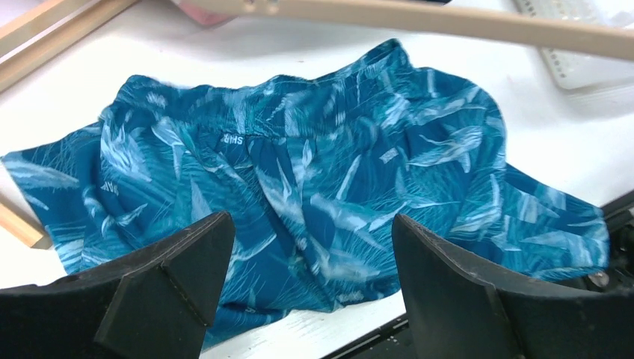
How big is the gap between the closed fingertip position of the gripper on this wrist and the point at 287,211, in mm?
137

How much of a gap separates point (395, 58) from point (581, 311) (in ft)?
1.222

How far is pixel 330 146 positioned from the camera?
0.321 meters

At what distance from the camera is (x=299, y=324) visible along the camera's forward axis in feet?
0.998

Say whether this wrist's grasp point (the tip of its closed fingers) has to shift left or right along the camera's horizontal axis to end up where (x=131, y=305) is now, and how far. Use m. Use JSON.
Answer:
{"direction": "left", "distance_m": 0.038}

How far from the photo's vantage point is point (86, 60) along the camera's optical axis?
32.4 centimetres

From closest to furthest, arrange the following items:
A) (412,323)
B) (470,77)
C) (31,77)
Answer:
(412,323), (31,77), (470,77)

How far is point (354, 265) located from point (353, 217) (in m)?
0.042

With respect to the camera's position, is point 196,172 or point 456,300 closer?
point 456,300

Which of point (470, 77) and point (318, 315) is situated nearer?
point (318, 315)

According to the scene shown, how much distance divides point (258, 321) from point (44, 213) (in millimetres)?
198

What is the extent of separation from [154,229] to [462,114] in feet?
1.058

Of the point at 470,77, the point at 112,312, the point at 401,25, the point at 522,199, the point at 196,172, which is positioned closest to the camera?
the point at 112,312

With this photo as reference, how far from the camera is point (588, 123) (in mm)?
492

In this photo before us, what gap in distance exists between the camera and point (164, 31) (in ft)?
1.162

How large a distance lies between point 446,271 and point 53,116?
36.8 centimetres

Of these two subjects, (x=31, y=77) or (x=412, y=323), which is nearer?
(x=412, y=323)

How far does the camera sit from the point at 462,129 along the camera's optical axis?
0.344 metres

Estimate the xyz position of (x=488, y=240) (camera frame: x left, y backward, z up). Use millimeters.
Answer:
(-177, -341, -61)

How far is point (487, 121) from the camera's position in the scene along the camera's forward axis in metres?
0.358

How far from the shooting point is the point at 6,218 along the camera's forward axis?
251mm

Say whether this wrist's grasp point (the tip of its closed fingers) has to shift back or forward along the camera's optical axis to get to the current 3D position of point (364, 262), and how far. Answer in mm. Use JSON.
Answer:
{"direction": "forward", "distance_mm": 134}

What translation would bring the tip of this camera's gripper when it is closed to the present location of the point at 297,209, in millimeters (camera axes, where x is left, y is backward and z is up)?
(17, -136, -7)

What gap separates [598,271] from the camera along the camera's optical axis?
14.51 inches

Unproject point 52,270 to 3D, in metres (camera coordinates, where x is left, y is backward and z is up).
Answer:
(0.222, -0.265, -0.072)

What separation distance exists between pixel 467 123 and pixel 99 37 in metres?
0.399

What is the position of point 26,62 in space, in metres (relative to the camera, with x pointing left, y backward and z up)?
(0.274, -0.298, 0.112)
